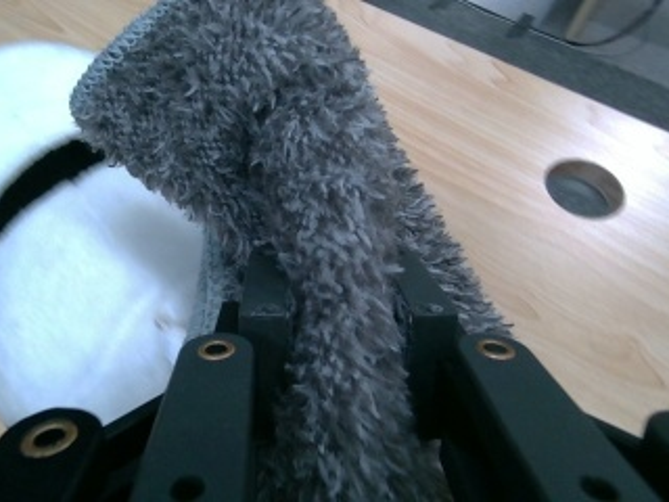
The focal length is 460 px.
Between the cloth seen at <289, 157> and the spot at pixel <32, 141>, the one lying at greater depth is the spot at pixel <32, 141>.
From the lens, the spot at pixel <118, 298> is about 145mm away.
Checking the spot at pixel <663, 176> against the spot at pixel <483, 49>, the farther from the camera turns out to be the spot at pixel <483, 49>.
